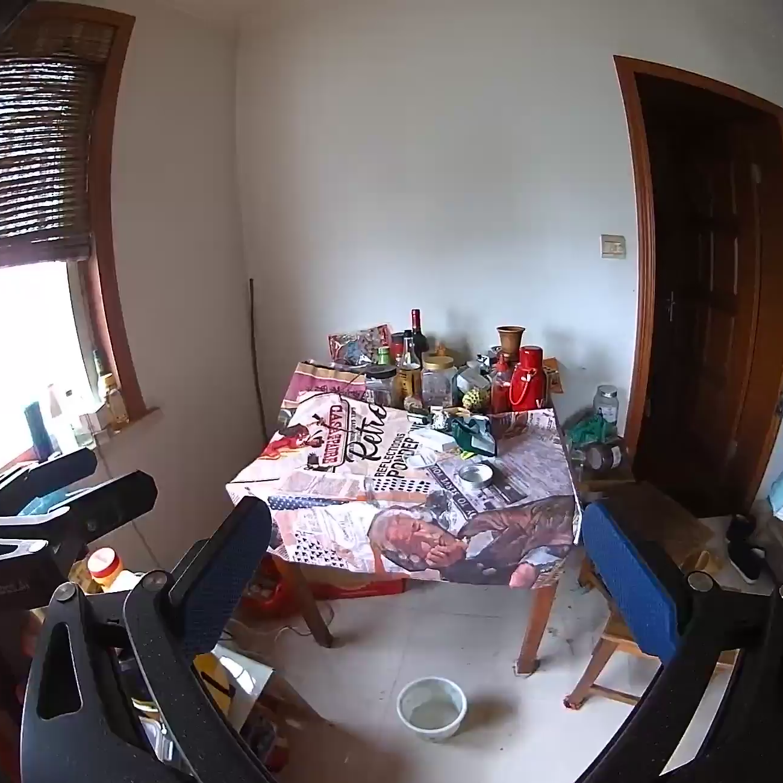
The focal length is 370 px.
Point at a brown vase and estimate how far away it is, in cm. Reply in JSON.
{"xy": [510, 335], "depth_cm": 104.4}
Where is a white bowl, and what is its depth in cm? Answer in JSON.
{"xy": [433, 705], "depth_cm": 81.6}
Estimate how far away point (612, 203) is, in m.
1.02
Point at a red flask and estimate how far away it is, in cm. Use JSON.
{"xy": [526, 393], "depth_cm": 96.7}
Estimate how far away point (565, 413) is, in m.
1.34
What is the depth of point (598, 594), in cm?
116.1
